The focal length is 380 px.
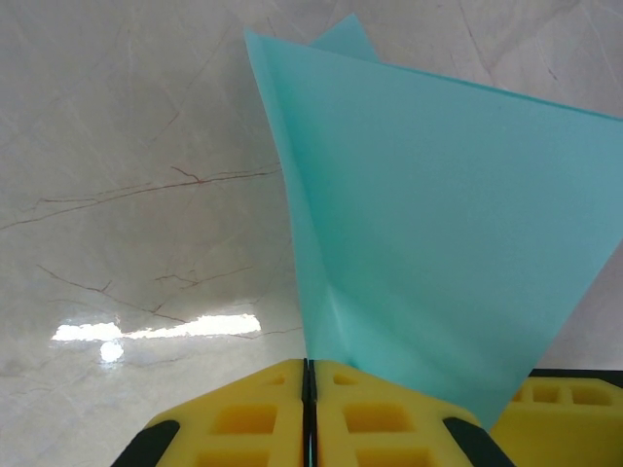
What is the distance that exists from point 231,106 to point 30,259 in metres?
0.064

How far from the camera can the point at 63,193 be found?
0.093m

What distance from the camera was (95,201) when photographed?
3.77 inches

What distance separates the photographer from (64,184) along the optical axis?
93 mm

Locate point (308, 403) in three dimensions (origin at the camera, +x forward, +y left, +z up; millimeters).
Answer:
(73, 0, -32)

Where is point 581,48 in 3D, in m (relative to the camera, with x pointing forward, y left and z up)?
(0.124, -0.090, 0.061)

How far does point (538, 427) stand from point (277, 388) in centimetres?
9.3

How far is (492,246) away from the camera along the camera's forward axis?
13.8cm

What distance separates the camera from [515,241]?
0.459 ft

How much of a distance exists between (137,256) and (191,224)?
0.054 feet

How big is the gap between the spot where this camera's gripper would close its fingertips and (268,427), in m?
0.024

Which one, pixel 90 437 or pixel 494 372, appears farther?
pixel 494 372

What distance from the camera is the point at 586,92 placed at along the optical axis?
0.425ft

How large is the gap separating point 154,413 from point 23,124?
0.288 ft

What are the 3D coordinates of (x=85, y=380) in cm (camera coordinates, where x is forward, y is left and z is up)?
(10.8, 6.3, -4.2)

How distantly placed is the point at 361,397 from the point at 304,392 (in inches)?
0.43

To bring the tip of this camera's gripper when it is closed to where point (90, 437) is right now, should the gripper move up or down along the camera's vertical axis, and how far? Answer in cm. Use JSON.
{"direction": "down", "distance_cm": 2.6}

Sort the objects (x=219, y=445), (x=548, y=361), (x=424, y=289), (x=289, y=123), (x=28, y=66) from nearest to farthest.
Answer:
(x=219, y=445)
(x=28, y=66)
(x=289, y=123)
(x=424, y=289)
(x=548, y=361)

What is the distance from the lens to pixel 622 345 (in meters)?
0.176

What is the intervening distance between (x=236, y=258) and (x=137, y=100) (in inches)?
1.89

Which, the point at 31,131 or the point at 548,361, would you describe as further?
the point at 548,361

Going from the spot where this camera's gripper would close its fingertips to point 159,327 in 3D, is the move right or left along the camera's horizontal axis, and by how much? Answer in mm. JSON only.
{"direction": "left", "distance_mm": 43}

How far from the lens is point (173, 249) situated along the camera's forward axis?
4.12 inches

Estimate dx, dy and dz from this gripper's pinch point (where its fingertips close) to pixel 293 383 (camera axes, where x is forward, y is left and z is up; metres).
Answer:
(-0.018, 0.003, 0.006)

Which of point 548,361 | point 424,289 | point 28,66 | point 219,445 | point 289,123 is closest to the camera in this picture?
point 219,445

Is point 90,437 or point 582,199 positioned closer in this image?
point 90,437

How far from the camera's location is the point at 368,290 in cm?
13.1
